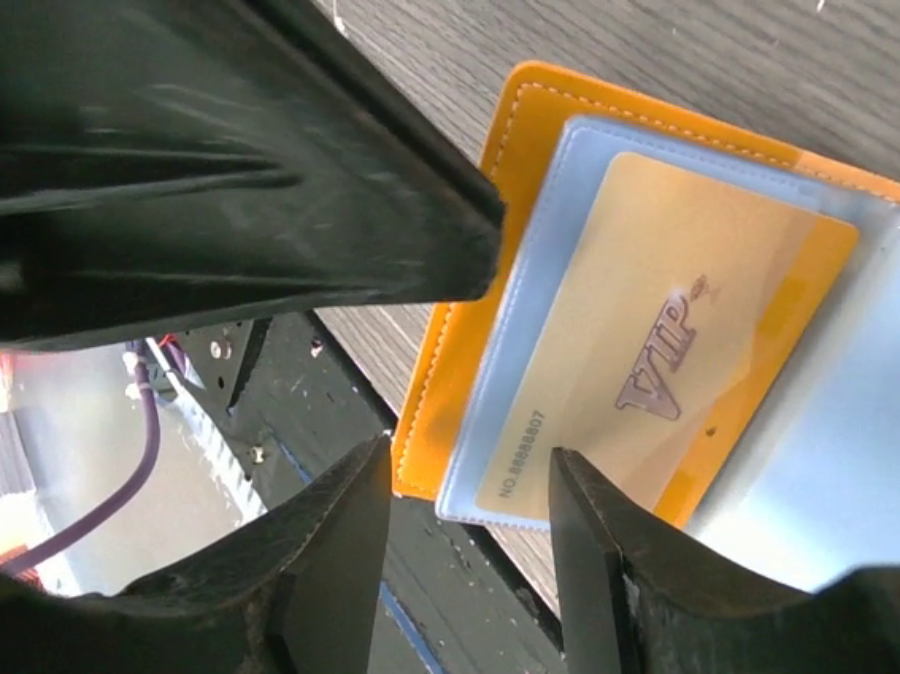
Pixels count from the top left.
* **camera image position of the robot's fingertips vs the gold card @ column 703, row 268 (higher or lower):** lower
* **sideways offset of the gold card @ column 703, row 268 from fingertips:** right: 47mm
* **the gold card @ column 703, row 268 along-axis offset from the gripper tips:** 20mm
